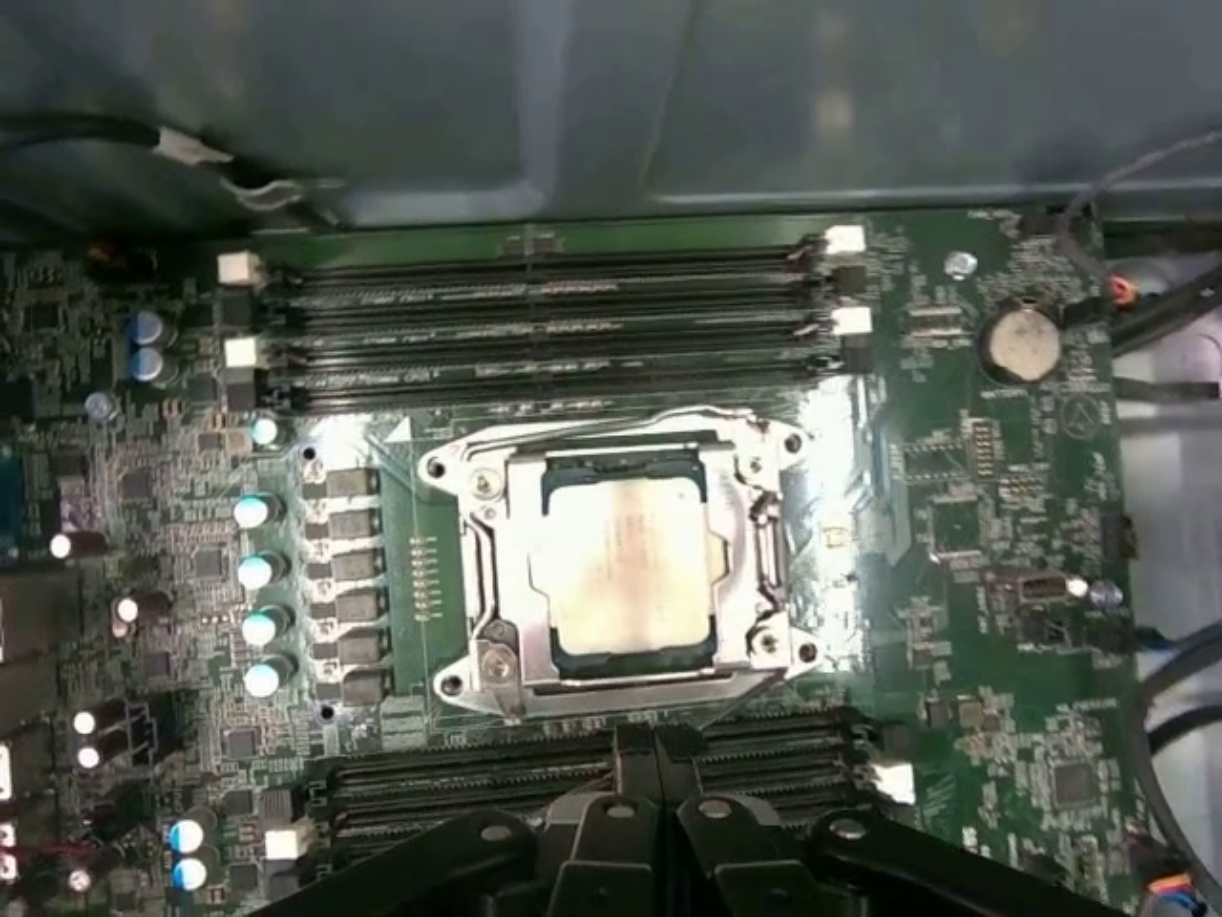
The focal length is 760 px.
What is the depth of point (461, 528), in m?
0.192
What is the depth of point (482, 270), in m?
0.195
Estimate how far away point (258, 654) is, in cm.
19.0
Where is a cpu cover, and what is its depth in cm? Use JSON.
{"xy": [503, 503], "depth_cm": 19.4}
